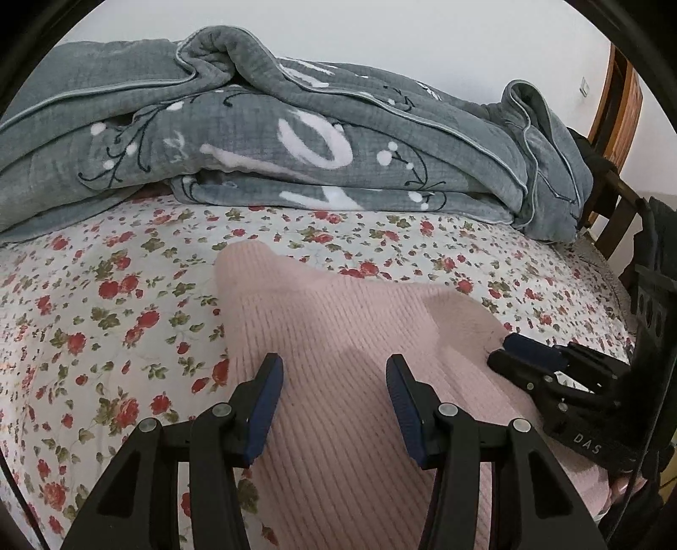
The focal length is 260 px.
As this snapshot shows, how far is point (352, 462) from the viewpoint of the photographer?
9.0 cm

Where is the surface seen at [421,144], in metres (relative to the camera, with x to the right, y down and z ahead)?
(0.118, -0.204, 0.298)

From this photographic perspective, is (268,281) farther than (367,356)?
Yes

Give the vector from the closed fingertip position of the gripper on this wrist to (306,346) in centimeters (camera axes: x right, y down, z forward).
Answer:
(-1.5, -0.7, 0.4)

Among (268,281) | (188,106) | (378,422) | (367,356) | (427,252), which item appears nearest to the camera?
(378,422)

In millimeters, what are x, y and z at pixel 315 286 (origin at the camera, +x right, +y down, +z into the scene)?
(-12, -5, 172)

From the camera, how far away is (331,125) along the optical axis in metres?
0.262

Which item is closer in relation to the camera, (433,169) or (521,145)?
(433,169)

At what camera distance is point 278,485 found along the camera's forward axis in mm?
80

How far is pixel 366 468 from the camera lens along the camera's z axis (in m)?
0.088

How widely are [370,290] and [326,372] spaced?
0.255 feet

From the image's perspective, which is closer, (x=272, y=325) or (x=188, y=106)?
(x=272, y=325)

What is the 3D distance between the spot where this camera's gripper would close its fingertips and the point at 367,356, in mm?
20

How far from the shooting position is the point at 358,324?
157mm

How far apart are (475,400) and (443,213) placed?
0.328m

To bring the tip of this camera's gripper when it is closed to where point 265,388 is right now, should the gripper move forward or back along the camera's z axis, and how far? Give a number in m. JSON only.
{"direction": "back", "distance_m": 0.039}

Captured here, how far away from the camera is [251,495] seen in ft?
0.328

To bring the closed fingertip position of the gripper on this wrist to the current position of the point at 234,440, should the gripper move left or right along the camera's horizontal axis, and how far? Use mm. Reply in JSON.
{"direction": "left", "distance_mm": 30}

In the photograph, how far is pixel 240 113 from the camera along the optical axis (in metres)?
0.211

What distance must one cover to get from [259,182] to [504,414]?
31.5 centimetres

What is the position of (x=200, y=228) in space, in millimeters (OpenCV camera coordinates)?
(-142, -70, 243)

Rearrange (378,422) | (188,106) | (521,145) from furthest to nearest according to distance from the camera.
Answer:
(521,145)
(188,106)
(378,422)

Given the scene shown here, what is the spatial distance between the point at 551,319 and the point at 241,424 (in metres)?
0.363

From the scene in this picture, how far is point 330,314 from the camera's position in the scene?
15.6 centimetres

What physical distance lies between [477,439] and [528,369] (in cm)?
11.2

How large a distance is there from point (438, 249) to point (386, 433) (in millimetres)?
260

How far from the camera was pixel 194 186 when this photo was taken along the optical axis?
259 millimetres
